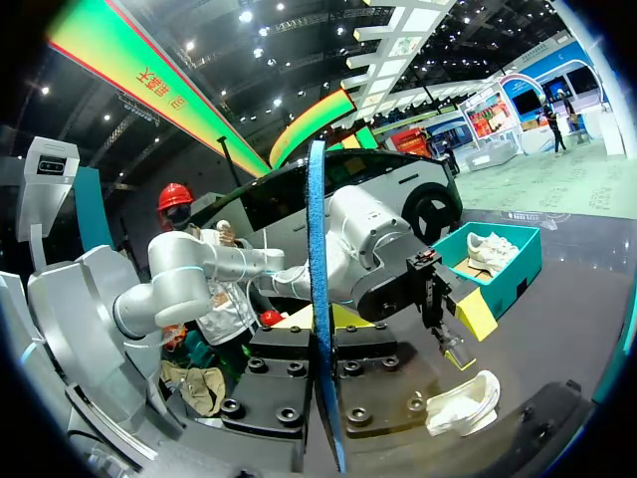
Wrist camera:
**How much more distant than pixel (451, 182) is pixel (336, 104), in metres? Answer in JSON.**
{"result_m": 3.03}

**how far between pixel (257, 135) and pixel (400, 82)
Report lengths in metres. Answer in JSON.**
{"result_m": 5.54}

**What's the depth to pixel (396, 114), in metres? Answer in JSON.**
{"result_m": 6.61}

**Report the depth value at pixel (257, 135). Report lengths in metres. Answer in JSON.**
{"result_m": 6.54}

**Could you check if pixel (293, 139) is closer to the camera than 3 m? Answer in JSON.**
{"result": false}

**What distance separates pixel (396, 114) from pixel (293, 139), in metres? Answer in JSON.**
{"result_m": 3.95}

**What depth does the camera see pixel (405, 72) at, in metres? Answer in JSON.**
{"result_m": 5.55}

